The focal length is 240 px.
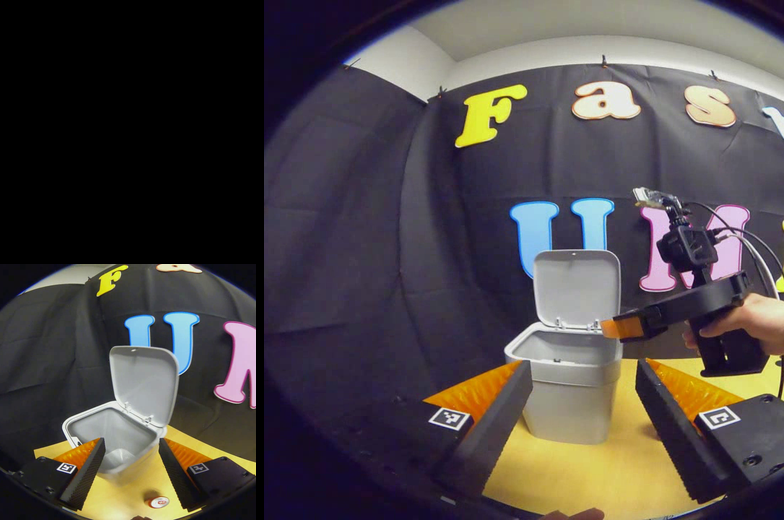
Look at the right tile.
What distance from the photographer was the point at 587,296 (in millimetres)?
501

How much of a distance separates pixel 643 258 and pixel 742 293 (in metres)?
0.539

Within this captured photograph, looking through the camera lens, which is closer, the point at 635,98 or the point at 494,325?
the point at 635,98

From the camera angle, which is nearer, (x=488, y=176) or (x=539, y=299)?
(x=539, y=299)

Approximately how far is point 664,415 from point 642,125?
82.9 cm

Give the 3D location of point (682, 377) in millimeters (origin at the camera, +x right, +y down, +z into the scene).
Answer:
(82, 74, 89)

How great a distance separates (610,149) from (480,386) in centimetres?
76.0

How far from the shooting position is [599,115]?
2.019ft

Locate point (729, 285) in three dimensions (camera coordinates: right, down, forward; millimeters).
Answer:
(168, 23, 134)

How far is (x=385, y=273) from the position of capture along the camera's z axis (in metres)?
0.774

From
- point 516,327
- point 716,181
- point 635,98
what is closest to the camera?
point 716,181

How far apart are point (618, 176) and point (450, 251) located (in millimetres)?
676

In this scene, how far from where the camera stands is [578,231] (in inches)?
27.65

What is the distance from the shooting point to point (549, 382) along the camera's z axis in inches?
14.59

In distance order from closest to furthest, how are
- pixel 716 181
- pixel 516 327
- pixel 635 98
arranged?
1. pixel 716 181
2. pixel 635 98
3. pixel 516 327

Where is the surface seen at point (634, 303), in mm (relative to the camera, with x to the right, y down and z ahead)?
(350, 162, 671)

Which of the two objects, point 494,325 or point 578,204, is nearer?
point 578,204

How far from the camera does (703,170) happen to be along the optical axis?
506 mm

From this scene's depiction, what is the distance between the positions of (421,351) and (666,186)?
3.849 ft

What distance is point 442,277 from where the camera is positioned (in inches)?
35.28

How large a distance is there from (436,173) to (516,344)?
0.787 metres

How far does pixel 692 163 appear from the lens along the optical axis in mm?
517

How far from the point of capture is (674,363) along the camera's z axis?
0.630m
